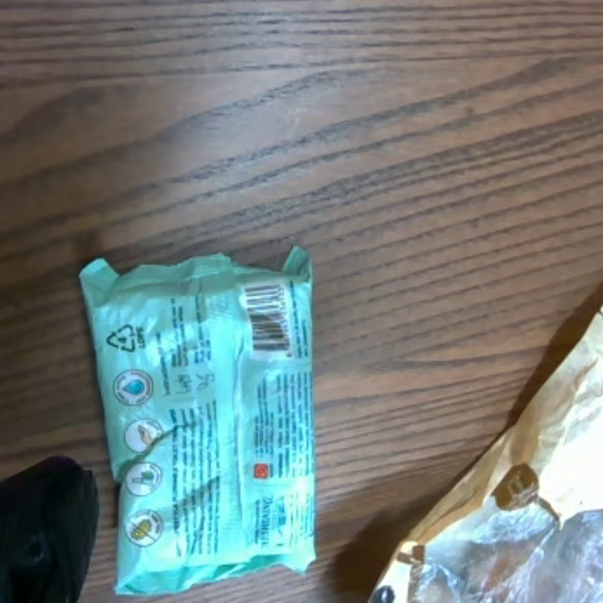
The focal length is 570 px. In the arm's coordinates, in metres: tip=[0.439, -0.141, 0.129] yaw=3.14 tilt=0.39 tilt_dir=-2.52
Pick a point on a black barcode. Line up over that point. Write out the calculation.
Black barcode: at (265, 304)
Where the gripper would land: (254, 316)
Offset right in the picture ≈ 0.005 m
Offset up in the picture ≈ 0.004 m
Picture right, in the arm's axes = (cos(yaw), sin(yaw)) = (cos(3.14), sin(3.14)) = (-1.000, 0.002)
Picture up, in the arm's axes = (-sin(yaw), cos(yaw)) = (-0.002, -1.000)
Move = offset right * picture right + offset up * picture up = 0.005 * (-1.000, 0.002) + 0.004 * (-0.002, -1.000) = (-0.005, -0.004) m
Target = tip + move = (0.439, -0.141) + (-0.005, -0.004) = (0.434, -0.145) m
Length of the move = sqrt((-0.005)^2 + (-0.004)^2) = 0.006 m
Lined up already (within 0.02 m)? 0.006 < 0.02, so yes
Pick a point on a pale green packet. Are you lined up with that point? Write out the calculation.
Pale green packet: at (201, 323)
Where the gripper would land: (254, 316)
Offset right in the picture ≈ -0.018 m
Offset up in the picture ≈ -0.001 m
Picture right, in the arm's axes = (cos(yaw), sin(yaw)) = (cos(3.14), sin(3.14)) = (-1.000, 0.002)
Picture up, in the arm's axes = (-sin(yaw), cos(yaw)) = (-0.002, -1.000)
Move = offset right * picture right + offset up * picture up = -0.018 * (-1.000, 0.002) + (-0.001) * (-0.002, -1.000) = (0.018, 0.001) m
Target = tip + move = (0.439, -0.141) + (0.018, 0.001) = (0.457, -0.140) m
Length of the move = sqrt(0.018^2 + 0.001^2) = 0.018 m
Lined up (within 0.02 m)? 0.018 < 0.02, so yes
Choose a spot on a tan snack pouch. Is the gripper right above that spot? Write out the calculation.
Tan snack pouch: at (534, 535)
Where the gripper would land: (254, 316)
Offset right in the picture ≈ 0.123 m
Offset up in the picture ≈ -0.113 m
Picture right, in the arm's axes = (cos(yaw), sin(yaw)) = (cos(3.14), sin(3.14)) = (-1.000, 0.002)
Picture up, in the arm's axes = (-sin(yaw), cos(yaw)) = (-0.002, -1.000)
Move = offset right * picture right + offset up * picture up = 0.123 * (-1.000, 0.002) + (-0.113) * (-0.002, -1.000) = (-0.123, 0.113) m
Target = tip + move = (0.439, -0.141) + (-0.123, 0.113) = (0.316, -0.028) m
Length of the move = sqrt((-0.123)^2 + 0.113^2) = 0.167 m
Lined up (within 0.02 m)? 0.167 >= 0.02, so no
